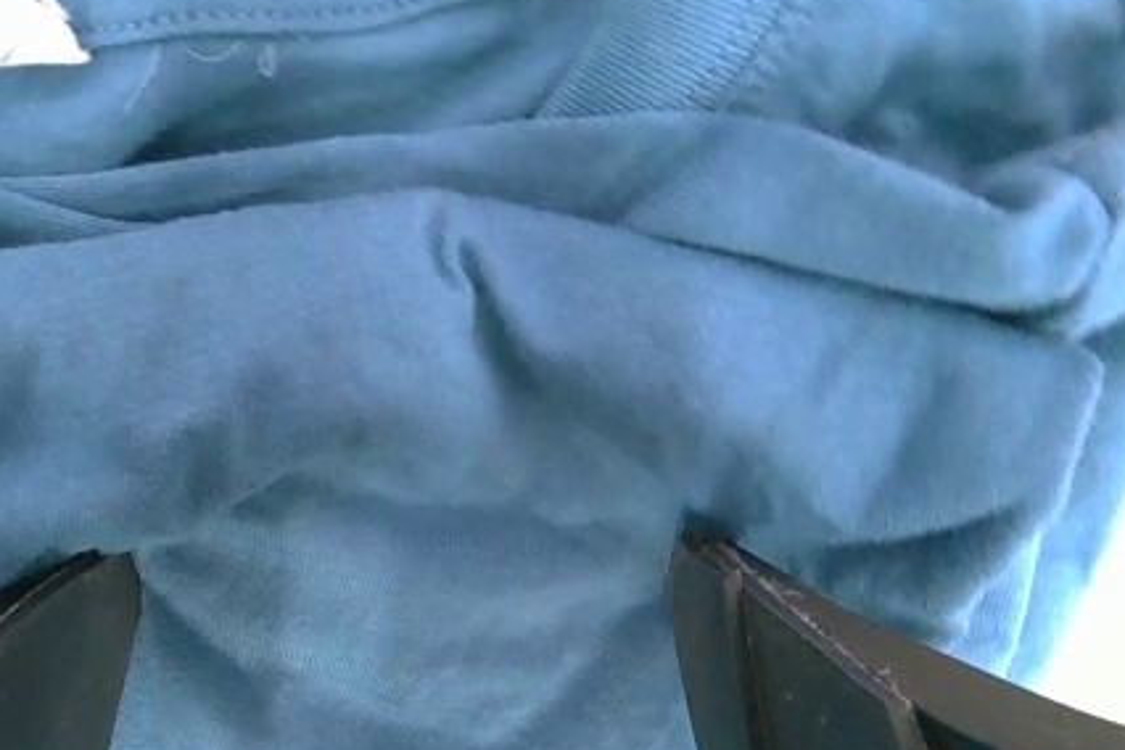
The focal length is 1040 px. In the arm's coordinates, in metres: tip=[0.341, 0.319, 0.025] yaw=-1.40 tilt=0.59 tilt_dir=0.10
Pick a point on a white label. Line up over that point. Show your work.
White label: at (1, 22)
Spot straight below the gripper: (404, 569)
Error right in the image ~ -0.049 m
Error up in the image ~ 0.072 m
Image right, in the arm's axes = (cos(yaw), sin(yaw)) = (cos(-1.40), sin(-1.40)) = (0.170, -0.985)
Image up, in the arm's axes = (-sin(yaw), cos(yaw)) = (0.985, 0.170)
Move = error right * image right + error up * image up = -0.049 * (0.170, -0.985) + 0.072 * (0.985, 0.170) = (0.063, 0.061) m
New position = tip + move = (0.341, 0.319) + (0.063, 0.061) = (0.404, 0.380) m
Length of the move = sqrt(0.063**2 + 0.061**2) = 0.088 m
Lined up already (within 0.02 m)? 0.088 >= 0.02, so no
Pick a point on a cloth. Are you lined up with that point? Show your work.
Cloth: at (529, 194)
Spot straight below the gripper: (404, 569)
Error right in the image ~ 0.015 m
Error up in the image ~ 0.053 m
Image right, in the arm's axes = (cos(yaw), sin(yaw)) = (cos(-1.40), sin(-1.40)) = (0.170, -0.985)
Image up, in the arm's axes = (-sin(yaw), cos(yaw)) = (0.985, 0.170)
Move = error right * image right + error up * image up = 0.015 * (0.170, -0.985) + 0.053 * (0.985, 0.170) = (0.055, -0.006) m
New position = tip + move = (0.341, 0.319) + (0.055, -0.006) = (0.396, 0.313) m
Length of the move = sqrt(0.055**2 + (-0.006)**2) = 0.055 m
Lined up (within 0.02 m)? 0.055 >= 0.02, so no
